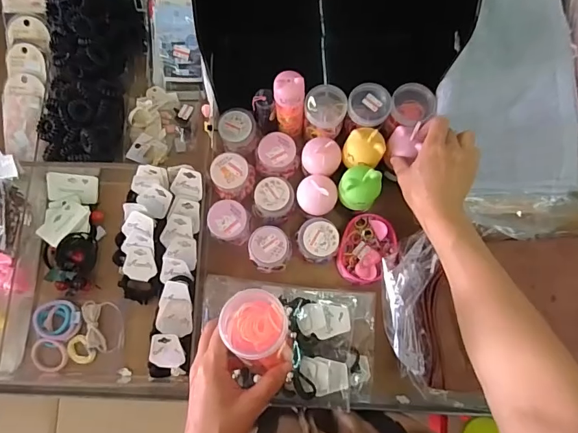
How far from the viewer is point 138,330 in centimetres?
57.7

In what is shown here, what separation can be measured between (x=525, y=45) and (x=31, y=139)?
69.7cm

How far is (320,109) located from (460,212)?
231mm

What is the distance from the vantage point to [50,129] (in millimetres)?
563

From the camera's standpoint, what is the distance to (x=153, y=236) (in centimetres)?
56.7

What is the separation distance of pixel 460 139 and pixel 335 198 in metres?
0.167

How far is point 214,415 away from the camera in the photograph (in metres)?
0.356

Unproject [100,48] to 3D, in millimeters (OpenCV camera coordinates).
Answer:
(-266, -237, 585)

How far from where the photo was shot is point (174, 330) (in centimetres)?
54.2

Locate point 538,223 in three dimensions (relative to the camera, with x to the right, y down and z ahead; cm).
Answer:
(33.3, 0.9, 57.6)

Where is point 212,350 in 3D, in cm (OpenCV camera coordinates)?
(-7.0, 12.2, 38.0)

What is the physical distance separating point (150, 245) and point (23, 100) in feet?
0.929

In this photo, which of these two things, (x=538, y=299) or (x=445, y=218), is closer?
(x=445, y=218)

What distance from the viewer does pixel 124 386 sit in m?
0.560

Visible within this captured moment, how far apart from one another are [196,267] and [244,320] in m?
0.213

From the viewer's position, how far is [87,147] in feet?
1.852

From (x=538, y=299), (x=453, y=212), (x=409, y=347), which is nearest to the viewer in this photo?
(x=453, y=212)

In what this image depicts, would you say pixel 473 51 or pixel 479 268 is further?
pixel 473 51

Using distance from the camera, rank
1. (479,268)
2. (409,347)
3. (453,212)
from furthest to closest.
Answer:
(409,347), (453,212), (479,268)

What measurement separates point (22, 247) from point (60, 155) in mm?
135

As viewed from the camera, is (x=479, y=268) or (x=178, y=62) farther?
(x=178, y=62)

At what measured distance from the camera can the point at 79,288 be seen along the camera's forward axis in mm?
567

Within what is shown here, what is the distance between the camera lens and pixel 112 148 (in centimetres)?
57.9
